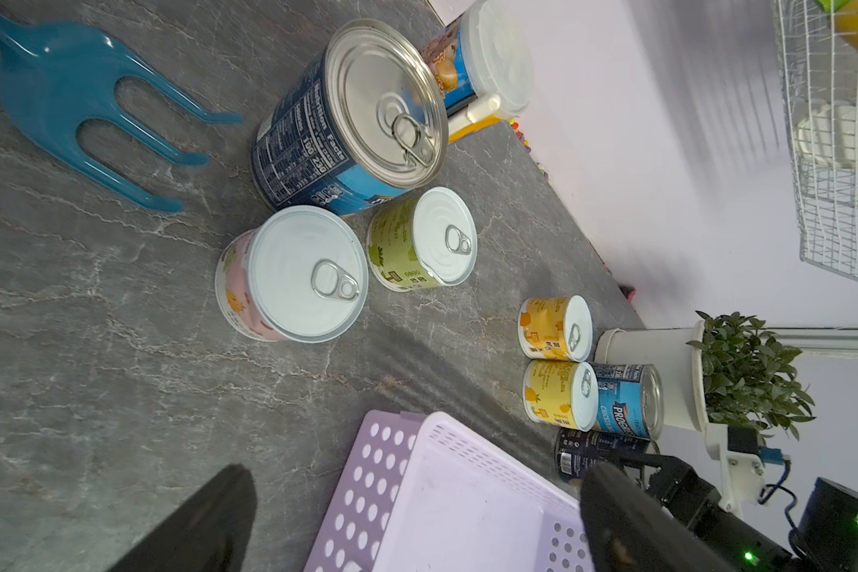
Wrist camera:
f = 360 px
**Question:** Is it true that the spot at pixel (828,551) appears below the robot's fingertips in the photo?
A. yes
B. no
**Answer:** A.

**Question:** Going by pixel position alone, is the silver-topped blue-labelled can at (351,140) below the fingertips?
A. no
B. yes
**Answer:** A.

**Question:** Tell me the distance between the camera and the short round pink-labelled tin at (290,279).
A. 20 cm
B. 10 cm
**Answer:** A.

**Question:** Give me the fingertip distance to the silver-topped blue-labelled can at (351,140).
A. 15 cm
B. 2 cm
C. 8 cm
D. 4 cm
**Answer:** A.

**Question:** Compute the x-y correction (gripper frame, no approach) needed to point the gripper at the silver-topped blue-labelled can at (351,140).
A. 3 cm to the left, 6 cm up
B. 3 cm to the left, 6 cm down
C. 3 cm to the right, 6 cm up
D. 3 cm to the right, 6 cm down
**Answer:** A.

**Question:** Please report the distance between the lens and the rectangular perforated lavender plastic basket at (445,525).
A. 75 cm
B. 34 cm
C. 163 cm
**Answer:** B.

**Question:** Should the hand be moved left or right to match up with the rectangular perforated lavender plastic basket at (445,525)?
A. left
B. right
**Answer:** B.

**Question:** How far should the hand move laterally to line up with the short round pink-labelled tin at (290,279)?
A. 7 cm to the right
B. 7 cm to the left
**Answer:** B.

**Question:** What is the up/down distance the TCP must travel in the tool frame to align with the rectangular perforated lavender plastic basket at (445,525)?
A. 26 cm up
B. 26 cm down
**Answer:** B.

